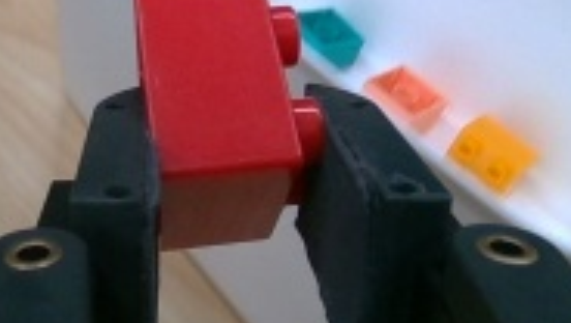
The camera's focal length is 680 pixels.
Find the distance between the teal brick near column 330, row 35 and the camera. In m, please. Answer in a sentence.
Relative to the camera, the teal brick near column 330, row 35 sits at a depth of 0.370 m.
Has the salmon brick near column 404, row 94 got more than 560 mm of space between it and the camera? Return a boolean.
false
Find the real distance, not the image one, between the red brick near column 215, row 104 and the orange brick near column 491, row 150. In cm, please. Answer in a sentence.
A straight line from the red brick near column 215, row 104 to the orange brick near column 491, row 150 would be 25.4 cm long.
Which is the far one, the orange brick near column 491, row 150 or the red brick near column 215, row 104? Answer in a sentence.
Of the orange brick near column 491, row 150 and the red brick near column 215, row 104, the one sitting further away is the orange brick.
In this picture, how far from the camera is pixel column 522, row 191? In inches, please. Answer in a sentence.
The range from the camera to pixel column 522, row 191 is 13.7 in.
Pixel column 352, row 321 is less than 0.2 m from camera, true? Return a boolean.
true
